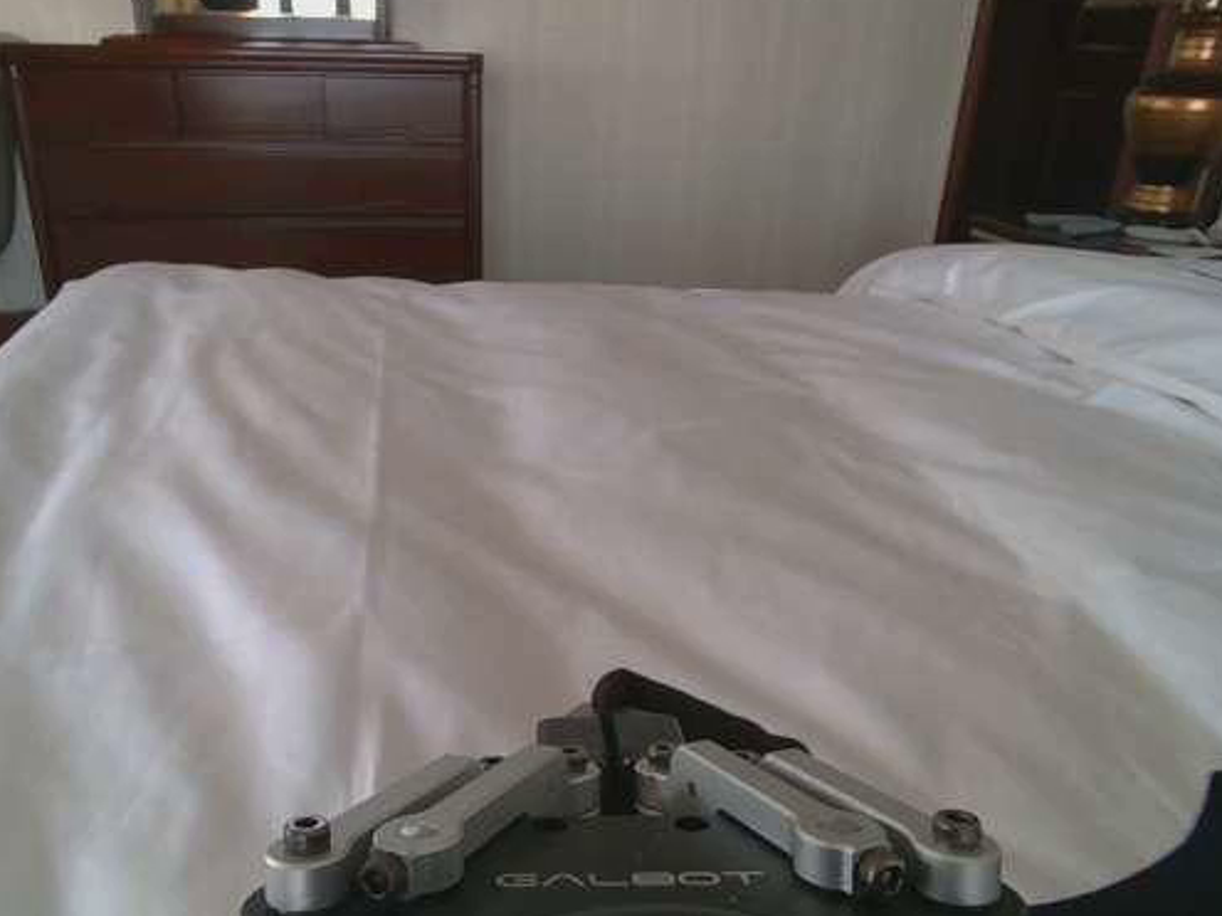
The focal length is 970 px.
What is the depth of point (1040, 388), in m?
0.877
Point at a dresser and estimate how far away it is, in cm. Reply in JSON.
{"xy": [174, 149], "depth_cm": 244.5}
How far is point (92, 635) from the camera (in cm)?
46.9
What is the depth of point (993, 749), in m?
0.408
